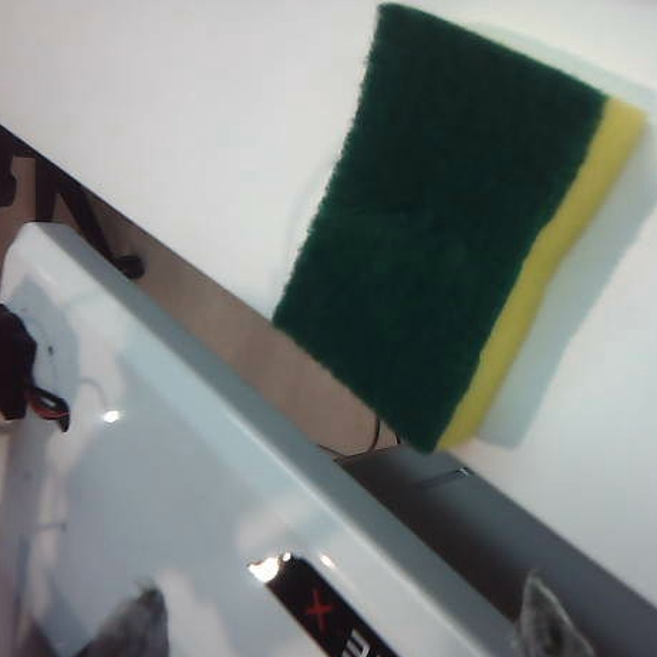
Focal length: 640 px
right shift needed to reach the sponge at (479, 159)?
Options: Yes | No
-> Yes
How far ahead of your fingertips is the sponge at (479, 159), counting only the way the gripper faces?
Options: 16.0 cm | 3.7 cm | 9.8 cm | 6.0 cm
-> 9.8 cm
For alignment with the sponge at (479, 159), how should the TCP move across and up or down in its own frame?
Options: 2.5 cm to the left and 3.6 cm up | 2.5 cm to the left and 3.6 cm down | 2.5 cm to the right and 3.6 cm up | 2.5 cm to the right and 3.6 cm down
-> 2.5 cm to the right and 3.6 cm up
